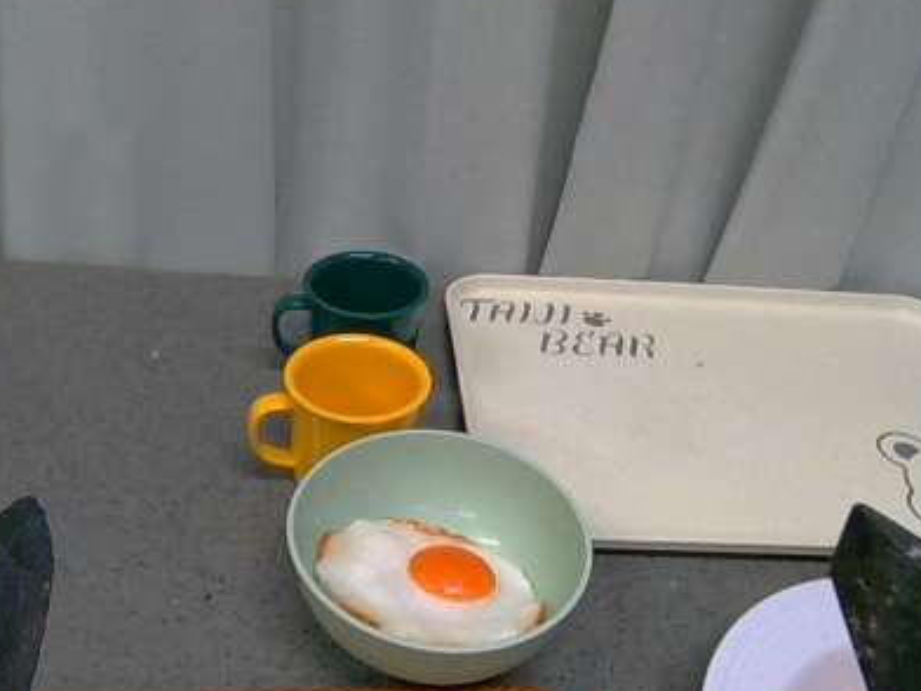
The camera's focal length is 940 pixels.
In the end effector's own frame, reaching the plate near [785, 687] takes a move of 18 cm right, 25 cm down and 19 cm forward.
